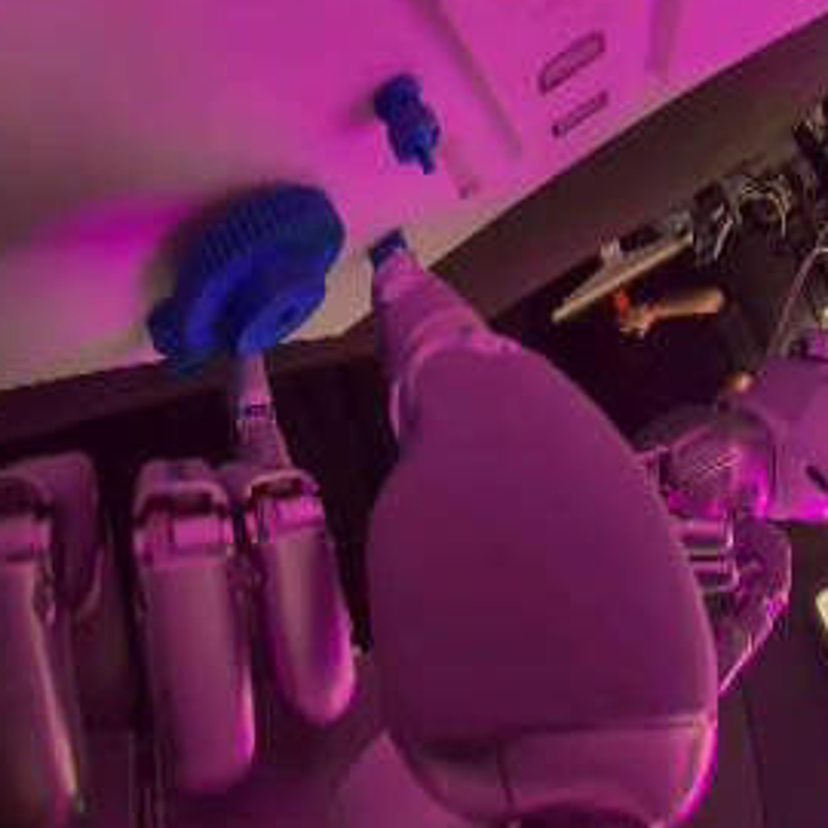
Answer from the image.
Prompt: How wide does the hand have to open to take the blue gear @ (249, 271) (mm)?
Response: It measures about 41 millimeters.

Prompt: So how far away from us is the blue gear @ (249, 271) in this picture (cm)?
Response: Maybe 12.1 centimeters.

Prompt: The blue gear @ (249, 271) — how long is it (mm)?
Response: Roughly 74 millimeters.

